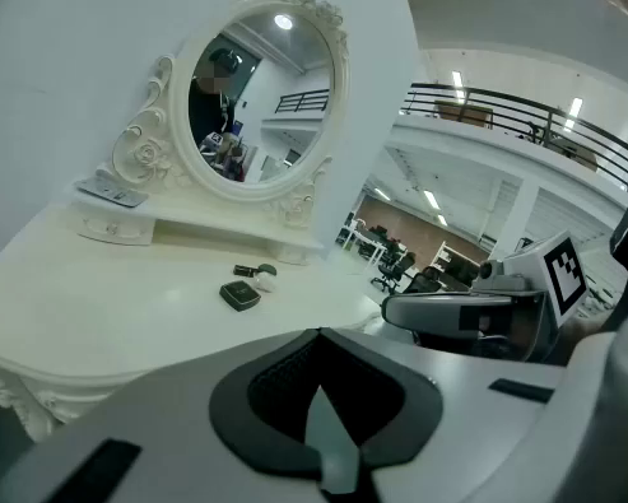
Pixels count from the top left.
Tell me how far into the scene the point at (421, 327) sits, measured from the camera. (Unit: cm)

12.8 cm.

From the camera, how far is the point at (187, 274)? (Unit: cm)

37.0 cm.

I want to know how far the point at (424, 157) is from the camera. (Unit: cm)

275.8 cm.

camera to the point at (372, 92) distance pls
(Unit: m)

0.650 m.

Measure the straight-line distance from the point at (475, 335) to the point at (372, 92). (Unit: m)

0.922 m.

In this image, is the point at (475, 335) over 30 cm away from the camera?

No.

